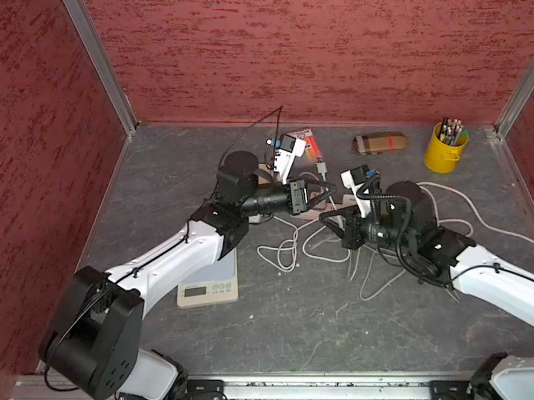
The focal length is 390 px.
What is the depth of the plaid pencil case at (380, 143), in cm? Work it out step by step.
Endpoints: (352, 143), (407, 143)
True size ≈ 16.7 cm
Apparent size = 407 - 352 = 55 px
Distance = focal length × true size / apparent size = 390 × 16.7 / 55 = 118.4 cm
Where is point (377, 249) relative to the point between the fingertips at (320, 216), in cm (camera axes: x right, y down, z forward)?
10.1, 5.1, -6.1
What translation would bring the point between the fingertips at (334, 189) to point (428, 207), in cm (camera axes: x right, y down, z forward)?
13.8, 1.8, -13.9
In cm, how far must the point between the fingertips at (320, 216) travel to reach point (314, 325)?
26.0
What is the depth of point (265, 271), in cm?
92.8
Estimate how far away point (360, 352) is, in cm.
81.6
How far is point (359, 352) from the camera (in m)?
0.816
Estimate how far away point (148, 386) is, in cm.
58.8
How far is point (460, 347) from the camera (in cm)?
82.9
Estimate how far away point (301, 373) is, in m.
0.800
